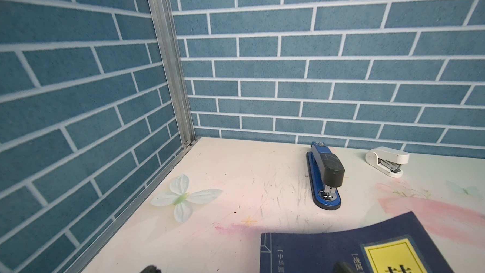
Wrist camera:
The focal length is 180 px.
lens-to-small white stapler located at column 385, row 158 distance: 13.2 inches.
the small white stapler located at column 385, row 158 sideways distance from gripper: Right 10.1 inches.
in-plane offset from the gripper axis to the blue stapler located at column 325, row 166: Right 4.5 inches and down 1.4 inches.
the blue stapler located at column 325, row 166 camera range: 10.4 inches.
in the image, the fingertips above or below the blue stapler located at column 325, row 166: Below.
